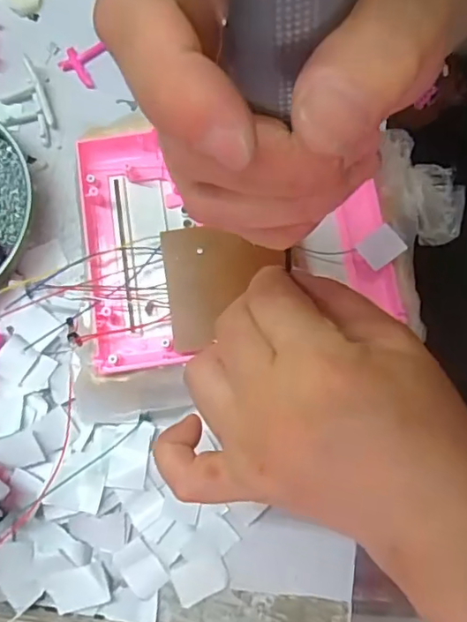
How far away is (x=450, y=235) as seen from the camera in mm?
328

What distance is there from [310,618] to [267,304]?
0.649ft

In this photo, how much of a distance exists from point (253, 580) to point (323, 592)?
0.038 metres

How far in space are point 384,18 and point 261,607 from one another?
297 millimetres

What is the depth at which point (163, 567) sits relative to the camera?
31.1cm

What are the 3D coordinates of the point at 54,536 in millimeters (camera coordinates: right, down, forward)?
(-98, 122, 305)

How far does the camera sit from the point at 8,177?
0.334 meters

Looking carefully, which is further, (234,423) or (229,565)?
(229,565)

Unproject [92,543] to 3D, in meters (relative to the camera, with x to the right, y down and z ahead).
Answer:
(-0.078, 0.126, 0.309)

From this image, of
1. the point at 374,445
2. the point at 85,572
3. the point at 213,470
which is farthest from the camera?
the point at 85,572

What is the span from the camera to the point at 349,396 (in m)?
0.188

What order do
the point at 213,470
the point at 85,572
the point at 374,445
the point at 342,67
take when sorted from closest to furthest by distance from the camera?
the point at 342,67, the point at 374,445, the point at 213,470, the point at 85,572

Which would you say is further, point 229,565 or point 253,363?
point 229,565

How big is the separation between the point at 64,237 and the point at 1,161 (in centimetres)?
6.1

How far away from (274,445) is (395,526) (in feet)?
0.174

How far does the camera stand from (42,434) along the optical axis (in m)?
0.311

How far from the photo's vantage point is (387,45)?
11.1 centimetres

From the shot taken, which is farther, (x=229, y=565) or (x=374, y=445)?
(x=229, y=565)

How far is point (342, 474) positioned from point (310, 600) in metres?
0.154

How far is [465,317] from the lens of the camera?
1.294ft

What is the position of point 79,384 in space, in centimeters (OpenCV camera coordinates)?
(-8.4, 3.9, 30.0)

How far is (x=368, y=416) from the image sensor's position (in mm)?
190

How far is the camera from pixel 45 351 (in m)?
0.321
